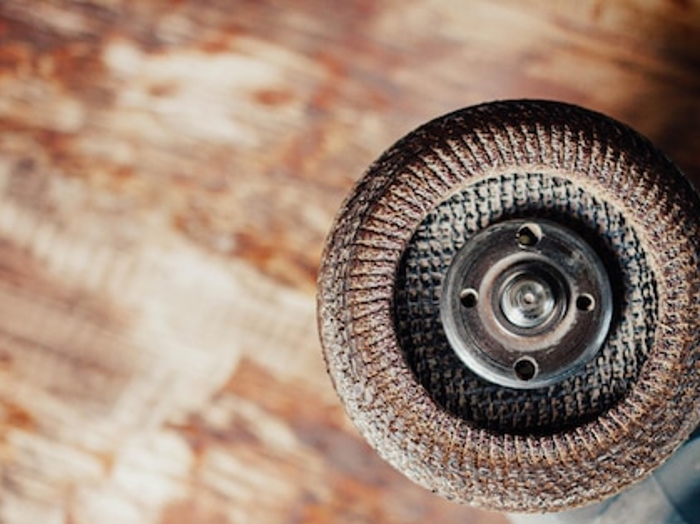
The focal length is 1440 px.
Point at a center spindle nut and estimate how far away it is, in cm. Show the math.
Position in the image: (527, 302)
Edges: (451, 346), (600, 261)
Span in the image = sqrt((600 - 451)^2 + (346 - 261)^2) = 172 px
Physical span ≈ 4.6 cm
Distance from the camera = focal length * physical span / span in the image = 1440 * 4.6 / 172 = 38.5 cm
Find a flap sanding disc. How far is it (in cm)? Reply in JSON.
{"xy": [525, 307], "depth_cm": 38.8}
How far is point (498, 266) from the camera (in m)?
0.392
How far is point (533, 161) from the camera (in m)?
0.384
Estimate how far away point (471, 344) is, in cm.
39.1
